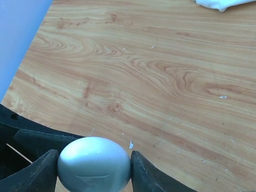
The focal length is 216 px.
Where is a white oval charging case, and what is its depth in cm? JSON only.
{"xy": [93, 166], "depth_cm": 12.5}
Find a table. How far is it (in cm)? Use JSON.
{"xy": [178, 70], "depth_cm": 36.4}
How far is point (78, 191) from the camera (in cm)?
13.3
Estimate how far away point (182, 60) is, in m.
0.36
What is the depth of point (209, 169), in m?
0.30
